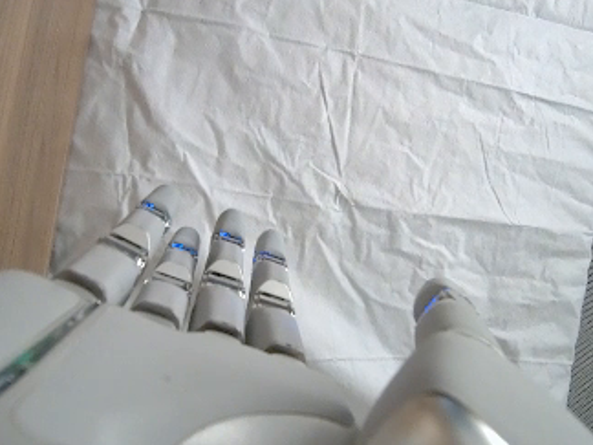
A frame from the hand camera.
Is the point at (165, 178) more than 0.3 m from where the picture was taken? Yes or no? Yes
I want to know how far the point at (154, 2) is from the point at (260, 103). 18.1 cm
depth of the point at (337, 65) 59.2 cm
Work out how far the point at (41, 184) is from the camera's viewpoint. 42.6 cm
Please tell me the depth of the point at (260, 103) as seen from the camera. 56.4 cm
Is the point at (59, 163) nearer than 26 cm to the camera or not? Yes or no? No
